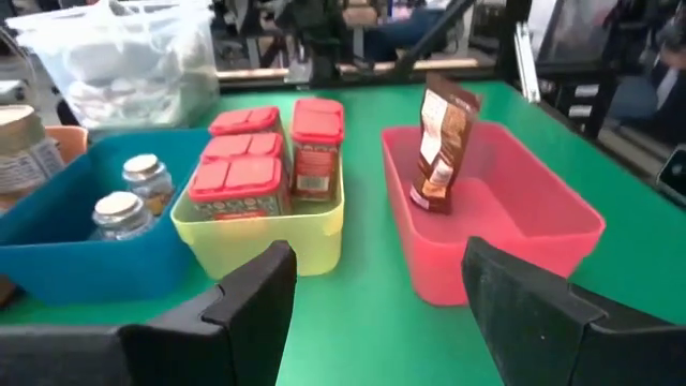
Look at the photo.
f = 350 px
1. Say the depth of the surface at column 210, row 206.
Approx. 25.1 cm.
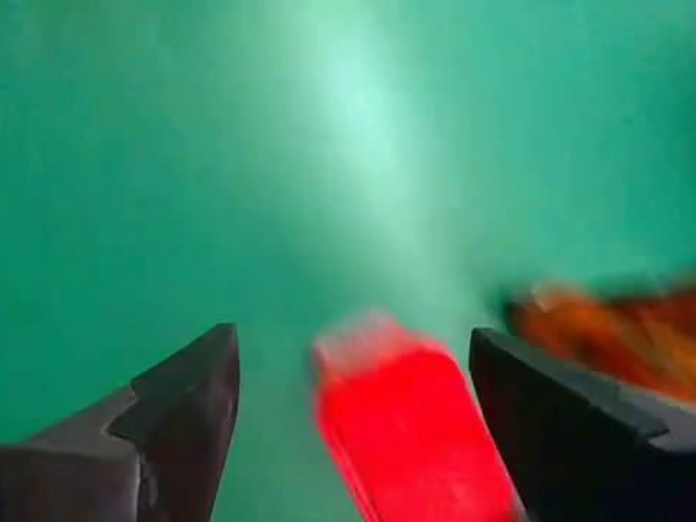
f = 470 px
2. Say the depth of the surface at column 487, row 52.
Approx. 23.3 cm.
